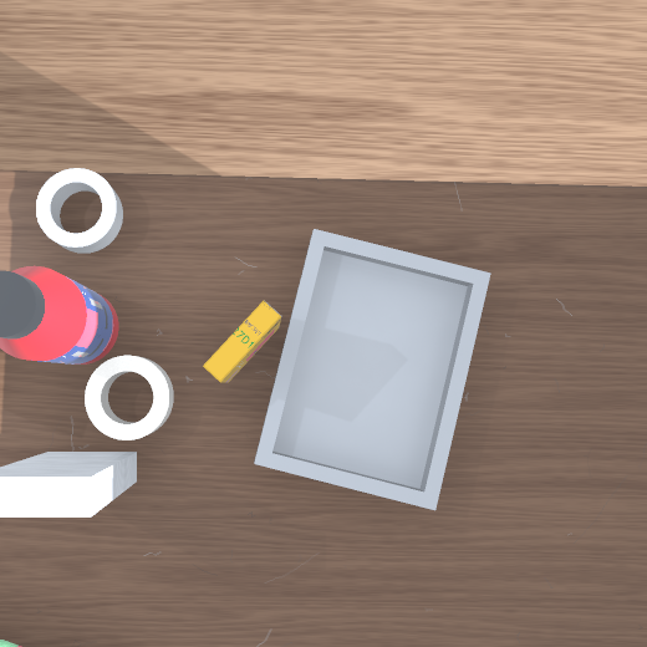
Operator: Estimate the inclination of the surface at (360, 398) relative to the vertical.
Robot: about 90°
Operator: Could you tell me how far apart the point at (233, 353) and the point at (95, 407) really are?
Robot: about 10.9 centimetres
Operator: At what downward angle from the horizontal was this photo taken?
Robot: about 83°
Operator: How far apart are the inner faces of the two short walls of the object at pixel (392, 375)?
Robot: about 12.9 centimetres
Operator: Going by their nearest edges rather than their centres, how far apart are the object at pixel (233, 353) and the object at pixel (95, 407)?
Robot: about 2.8 centimetres
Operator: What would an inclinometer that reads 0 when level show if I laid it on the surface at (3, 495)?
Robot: about 0°
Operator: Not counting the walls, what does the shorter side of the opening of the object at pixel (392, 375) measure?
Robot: about 9.4 centimetres
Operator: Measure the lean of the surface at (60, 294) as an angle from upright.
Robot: about 24°
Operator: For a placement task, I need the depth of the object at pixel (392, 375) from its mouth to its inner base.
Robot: about 1.2 centimetres
